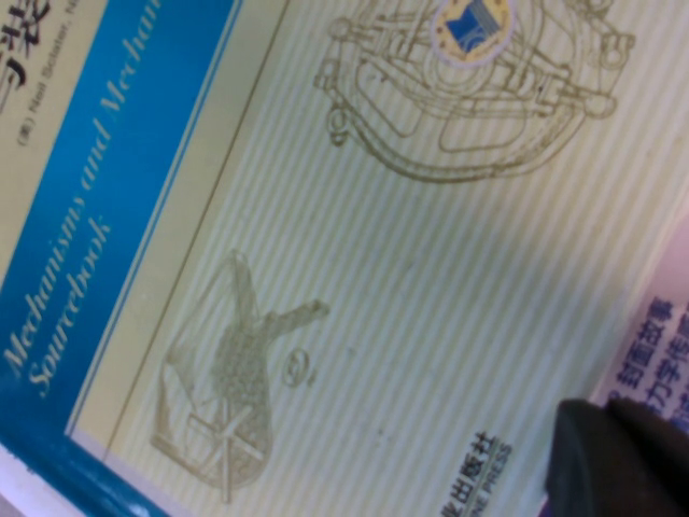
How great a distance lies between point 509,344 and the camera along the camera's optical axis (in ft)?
0.418

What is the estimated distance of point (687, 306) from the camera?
0.389 ft

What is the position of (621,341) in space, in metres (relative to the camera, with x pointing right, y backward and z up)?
(0.052, -0.122, -0.013)

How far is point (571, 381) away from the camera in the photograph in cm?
12.4

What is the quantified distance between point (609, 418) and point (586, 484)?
0.018m

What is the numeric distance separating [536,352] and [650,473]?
39mm

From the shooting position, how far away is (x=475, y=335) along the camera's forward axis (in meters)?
0.130

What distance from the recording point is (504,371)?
12.8 centimetres

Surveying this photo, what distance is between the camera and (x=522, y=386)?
12.6 cm

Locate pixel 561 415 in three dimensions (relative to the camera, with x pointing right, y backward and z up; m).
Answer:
(0.038, -0.114, -0.025)

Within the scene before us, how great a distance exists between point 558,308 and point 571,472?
0.033 meters

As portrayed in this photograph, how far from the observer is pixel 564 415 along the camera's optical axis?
0.112 m

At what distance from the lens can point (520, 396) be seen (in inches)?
4.98
